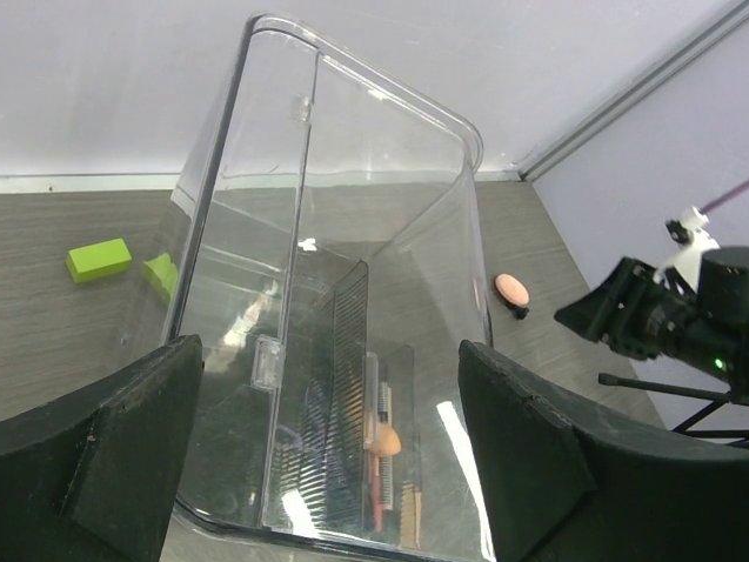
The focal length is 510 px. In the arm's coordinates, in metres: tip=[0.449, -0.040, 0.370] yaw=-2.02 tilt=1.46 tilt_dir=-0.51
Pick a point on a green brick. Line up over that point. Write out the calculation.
Green brick: at (102, 259)
Spot straight below the gripper: (279, 386)
Error right in the image ≈ -0.070 m
Error up in the image ≈ 0.210 m
Image right, in the arm's axes = (cos(yaw), sin(yaw)) = (cos(-2.02), sin(-2.02)) = (-0.434, -0.901)
Image up, in the arm's axes = (-sin(yaw), cos(yaw)) = (0.901, -0.434)
Move = error right × image right + error up × image up = -0.070 × (-0.434, -0.901) + 0.210 × (0.901, -0.434) = (0.220, -0.028) m
Target = tip + move = (0.449, -0.040) + (0.220, -0.028) = (0.669, -0.068) m
Length of the move = √(0.220² + (-0.028)²) = 0.222 m
Lined up before moving (within 0.02 m)? 0.222 ≥ 0.02, so no
